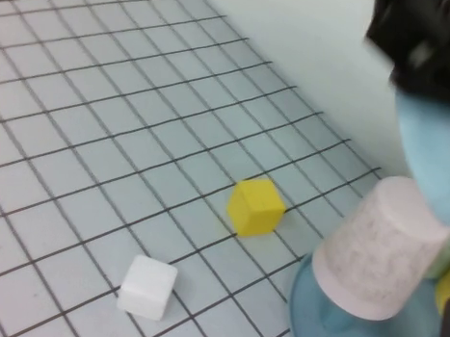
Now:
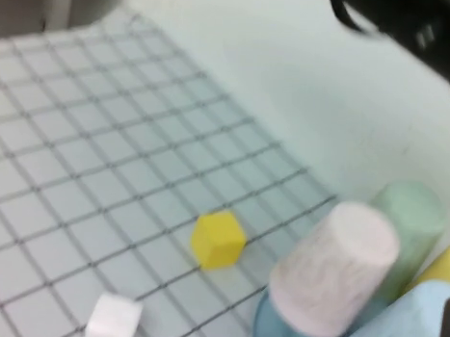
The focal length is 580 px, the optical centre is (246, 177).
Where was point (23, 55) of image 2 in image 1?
[61, 12]
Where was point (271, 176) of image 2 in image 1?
[313, 145]
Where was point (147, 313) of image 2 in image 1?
[182, 277]
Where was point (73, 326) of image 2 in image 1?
[107, 287]
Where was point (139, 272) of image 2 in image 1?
[174, 236]
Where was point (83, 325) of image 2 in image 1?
[117, 286]
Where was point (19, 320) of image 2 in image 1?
[52, 277]
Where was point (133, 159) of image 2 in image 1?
[171, 120]
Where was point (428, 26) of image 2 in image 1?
moved
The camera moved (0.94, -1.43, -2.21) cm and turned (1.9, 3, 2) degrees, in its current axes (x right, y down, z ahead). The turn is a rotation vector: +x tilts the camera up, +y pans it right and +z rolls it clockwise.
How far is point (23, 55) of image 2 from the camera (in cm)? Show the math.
Same point in image 1: (61, 12)
Lens distortion: small
With the camera's turn undone = (61, 12) rotated by (-1.9, -3, -2) degrees = (23, 37)
Disparity in y = 37 − 55 = -18 px
Pixels from centre = 37 − 177 = -140 px
Depth = (focal length × move down − pixels from centre × move ahead) / disparity = (580 × (-1.43) − (-140) × (-2.21)) / (-18) = (-829.4 − 309.4) / (-18) = -1138.8 / (-18) = 63.3 cm
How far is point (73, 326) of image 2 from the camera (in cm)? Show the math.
Same point in image 1: (107, 287)
Lens distortion: small
With the camera's turn undone = (107, 287) rotated by (-1.9, -3, -2) degrees = (78, 314)
Disparity in y = 314 − 326 = -12 px
Pixels from centre = 314 − 177 = 137 px
Depth = (focal length × move down − pixels from centre × move ahead) / disparity = (580 × (-1.43) − 137 × (-2.21)) / (-12) = (-829.4 − (-302.77)) / (-12) = -526.63 / (-12) = 43.9 cm
